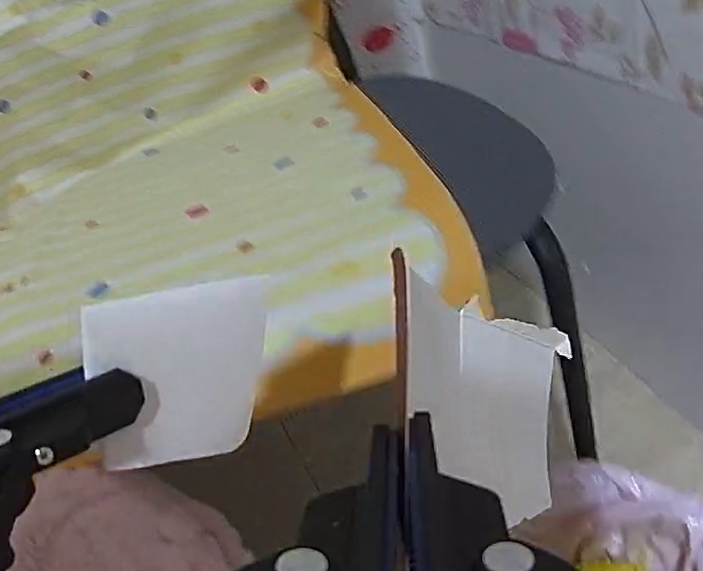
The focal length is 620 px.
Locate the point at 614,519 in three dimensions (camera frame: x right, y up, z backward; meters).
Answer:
(0.184, -0.166, -0.390)

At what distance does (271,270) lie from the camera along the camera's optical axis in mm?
346

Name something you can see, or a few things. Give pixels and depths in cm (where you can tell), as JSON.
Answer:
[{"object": "pink bag", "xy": [645, 520], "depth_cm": 37.2}, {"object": "thin white sheet", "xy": [181, 369]}, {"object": "torn white paper", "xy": [492, 408]}, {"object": "chair", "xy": [443, 156], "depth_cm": 40.3}]

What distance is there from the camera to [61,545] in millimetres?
262

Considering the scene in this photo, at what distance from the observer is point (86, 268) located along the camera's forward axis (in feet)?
1.291

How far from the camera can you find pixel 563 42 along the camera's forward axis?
0.633 m

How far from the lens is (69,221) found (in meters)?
0.471

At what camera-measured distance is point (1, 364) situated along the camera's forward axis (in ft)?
1.090

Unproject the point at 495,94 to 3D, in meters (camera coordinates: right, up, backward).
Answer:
(0.196, 0.264, -0.814)

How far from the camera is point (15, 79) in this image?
0.533 m

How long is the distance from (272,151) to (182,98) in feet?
0.600

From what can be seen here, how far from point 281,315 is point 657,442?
1.921 ft

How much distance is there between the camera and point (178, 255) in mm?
381

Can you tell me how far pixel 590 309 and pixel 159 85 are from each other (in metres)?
0.621

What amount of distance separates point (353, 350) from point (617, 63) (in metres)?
0.453

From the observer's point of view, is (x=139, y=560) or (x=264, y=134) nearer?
(x=139, y=560)

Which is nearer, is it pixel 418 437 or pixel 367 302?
pixel 418 437

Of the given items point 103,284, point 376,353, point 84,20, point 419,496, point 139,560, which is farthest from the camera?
point 84,20
